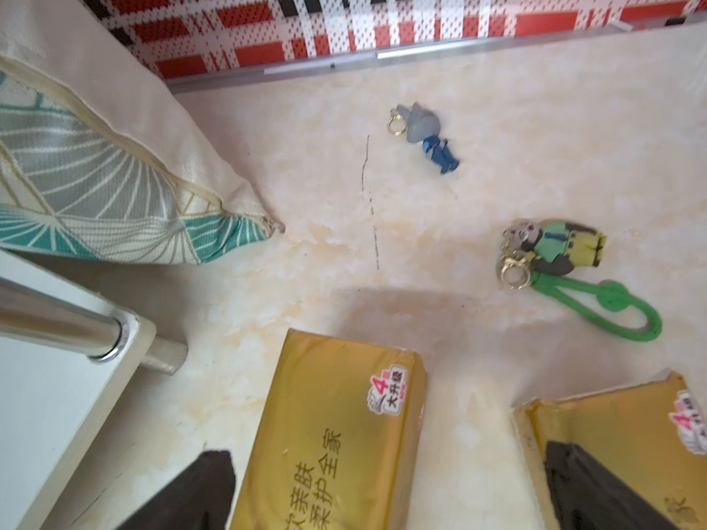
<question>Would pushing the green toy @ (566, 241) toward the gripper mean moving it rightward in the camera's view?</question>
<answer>No.</answer>
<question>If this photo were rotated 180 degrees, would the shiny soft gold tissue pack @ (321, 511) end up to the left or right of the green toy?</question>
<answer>Right.</answer>
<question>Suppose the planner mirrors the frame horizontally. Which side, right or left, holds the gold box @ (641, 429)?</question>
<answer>Left.</answer>
